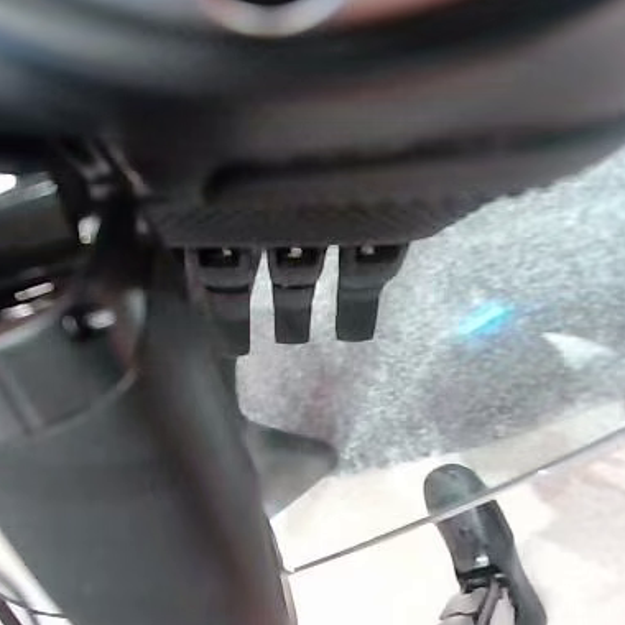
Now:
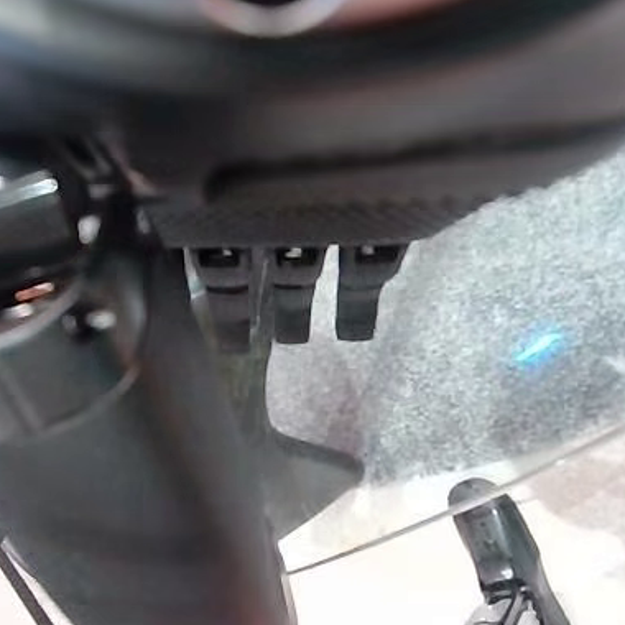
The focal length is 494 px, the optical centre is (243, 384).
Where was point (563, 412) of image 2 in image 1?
[541, 395]
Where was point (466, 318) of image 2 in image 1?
[443, 299]
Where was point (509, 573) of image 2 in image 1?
[484, 560]
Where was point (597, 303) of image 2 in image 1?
[577, 283]
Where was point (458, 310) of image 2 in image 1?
[434, 290]
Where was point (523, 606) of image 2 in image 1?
[499, 593]
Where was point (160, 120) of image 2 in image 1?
on the gripper
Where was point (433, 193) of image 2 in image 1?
on the gripper
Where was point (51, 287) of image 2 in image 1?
on the gripper
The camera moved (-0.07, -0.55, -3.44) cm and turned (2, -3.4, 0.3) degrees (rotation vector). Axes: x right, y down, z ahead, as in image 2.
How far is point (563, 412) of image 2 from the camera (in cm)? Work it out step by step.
In image 1: (541, 395)
Lens distortion: small
With the camera's turn undone = (541, 395) rotated by (-2, 3.4, -0.3) degrees = (583, 411)
Disparity in x = 583 - 563 = 20 px
Pixels from centre = 583 - 243 = 340 px
Depth = (focal length · move right - pixels from centre · move ahead) / disparity = (494 · (-0.07) - 340 · (-3.44)) / 20 = (-34.58 - (-1169.6)) / 20 = 1135.02 / 20 = 56.8 cm
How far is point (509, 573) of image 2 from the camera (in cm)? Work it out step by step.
In image 1: (484, 560)
Lens distortion: small
With the camera's turn undone = (484, 560) rotated by (-2, 3.4, -0.3) degrees = (526, 584)
Disparity in x = 526 - 509 = 17 px
Pixels from centre = 526 - 243 = 283 px
Depth = (focal length · move right - pixels from centre · move ahead) / disparity = (494 · (-0.07) - 283 · (-3.44)) / 17 = (-34.58 - (-973.52)) / 17 = 938.94 / 17 = 55.2 cm
